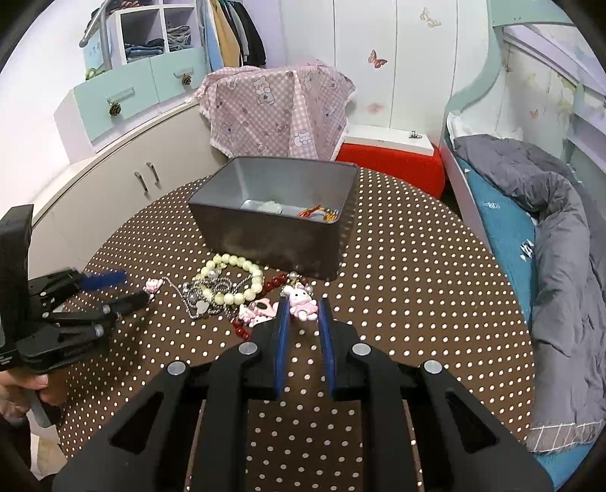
Which has more distance from the camera: point (181, 131) or the pink bunny charm at pixel (301, 305)? point (181, 131)
distance from the cream cabinet at pixel (125, 182) to the grey box at pixel (273, 231)? Round it. 30 in
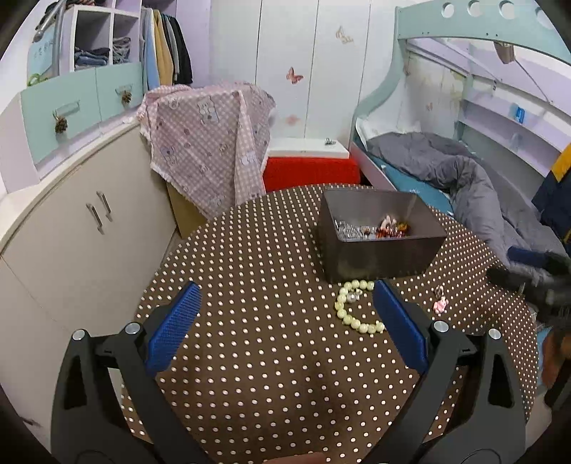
Which has more distance from the camera: the round polka-dot table at pixel (268, 357) or the red box at pixel (311, 170)? the red box
distance from the pink checked cloth at pixel (211, 143) to point (196, 397)? Round it. 37 in
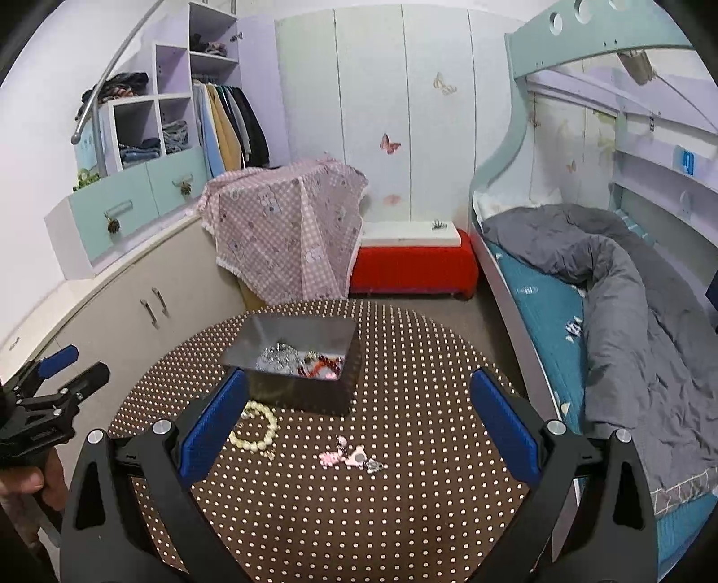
Which has more distance from the camera: the round brown dotted table at pixel (404, 493) or the dark open box at pixel (299, 359)? the dark open box
distance from the pink-covered stand at pixel (287, 233) to the red bench at pixel (413, 265)? Round it. 28 in
